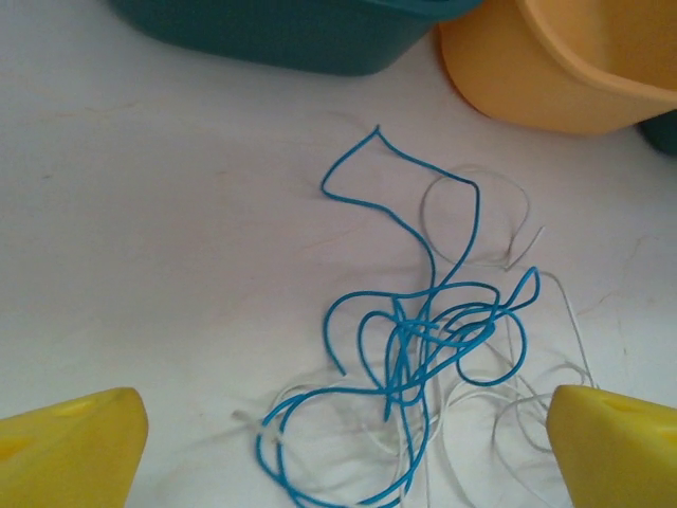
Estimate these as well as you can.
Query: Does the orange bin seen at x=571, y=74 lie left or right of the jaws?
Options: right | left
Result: right
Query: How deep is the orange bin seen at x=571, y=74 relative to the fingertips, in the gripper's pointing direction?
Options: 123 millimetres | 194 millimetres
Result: 123 millimetres
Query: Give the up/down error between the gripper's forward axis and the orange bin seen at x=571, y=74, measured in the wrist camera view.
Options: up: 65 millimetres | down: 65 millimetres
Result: up: 65 millimetres
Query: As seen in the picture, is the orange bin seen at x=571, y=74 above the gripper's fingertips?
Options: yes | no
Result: yes
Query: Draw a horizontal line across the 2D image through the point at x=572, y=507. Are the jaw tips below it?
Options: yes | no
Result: no
